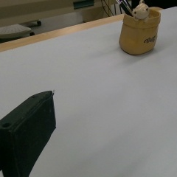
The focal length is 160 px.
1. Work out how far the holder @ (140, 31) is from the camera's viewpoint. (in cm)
About 31.0 centimeters
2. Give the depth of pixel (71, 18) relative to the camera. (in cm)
About 226.8 centimeters
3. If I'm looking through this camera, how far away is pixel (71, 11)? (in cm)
About 152.1 centimeters
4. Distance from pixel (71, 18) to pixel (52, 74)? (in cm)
About 217.2 centimeters
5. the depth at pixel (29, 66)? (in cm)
About 34.4 centimeters
